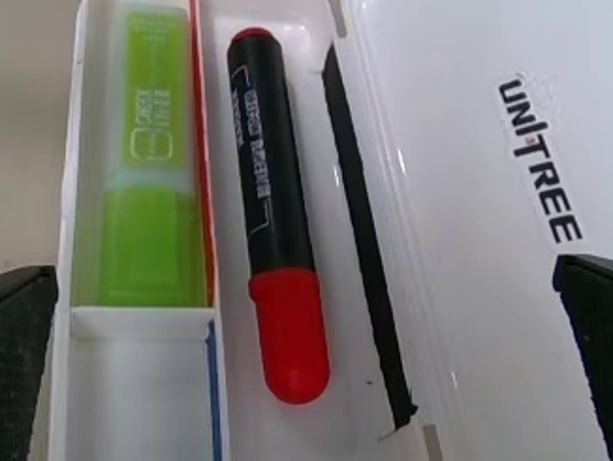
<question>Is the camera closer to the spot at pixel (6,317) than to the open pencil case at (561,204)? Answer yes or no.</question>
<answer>yes</answer>
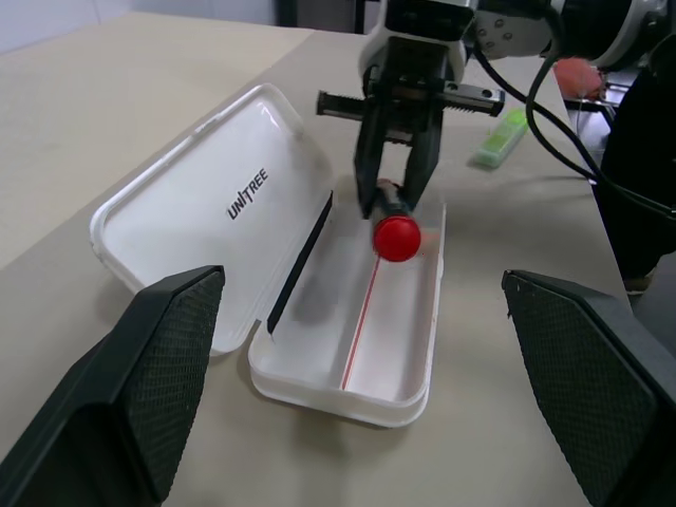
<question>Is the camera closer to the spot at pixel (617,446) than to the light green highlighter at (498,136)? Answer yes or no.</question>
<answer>yes</answer>
